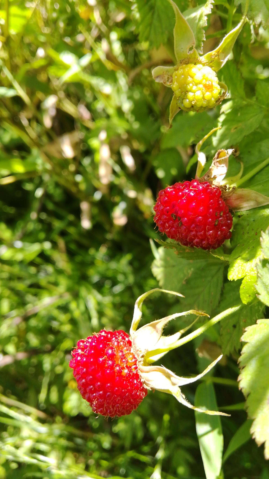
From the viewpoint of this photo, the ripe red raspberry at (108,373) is 0.114 m away.
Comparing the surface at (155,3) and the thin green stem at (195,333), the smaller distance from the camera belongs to the thin green stem at (195,333).
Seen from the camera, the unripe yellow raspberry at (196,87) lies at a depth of 0.117 m.
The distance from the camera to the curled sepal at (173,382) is 0.116 m.
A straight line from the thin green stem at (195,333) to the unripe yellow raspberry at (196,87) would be 0.055 m long.
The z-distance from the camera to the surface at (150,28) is 0.146 m.
